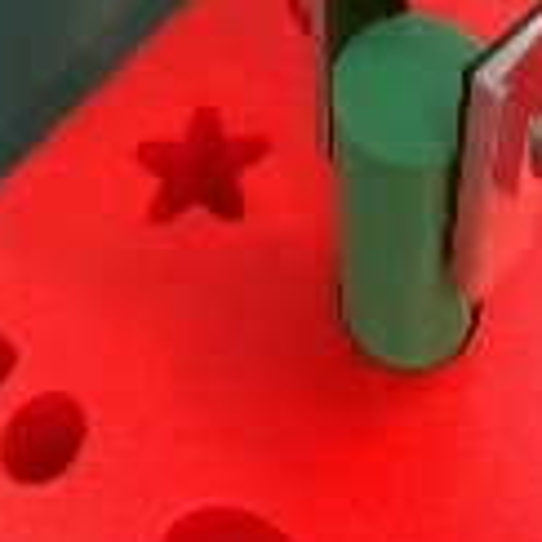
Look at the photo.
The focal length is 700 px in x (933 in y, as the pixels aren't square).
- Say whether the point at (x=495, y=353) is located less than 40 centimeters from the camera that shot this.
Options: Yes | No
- Yes
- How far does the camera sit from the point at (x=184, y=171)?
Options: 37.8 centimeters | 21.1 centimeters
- 21.1 centimeters
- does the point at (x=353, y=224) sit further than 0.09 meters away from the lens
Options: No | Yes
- Yes
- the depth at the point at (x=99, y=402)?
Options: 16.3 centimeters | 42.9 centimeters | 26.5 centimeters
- 16.3 centimeters
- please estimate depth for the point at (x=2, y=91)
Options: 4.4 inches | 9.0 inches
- 9.0 inches
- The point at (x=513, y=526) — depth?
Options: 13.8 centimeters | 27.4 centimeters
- 13.8 centimeters
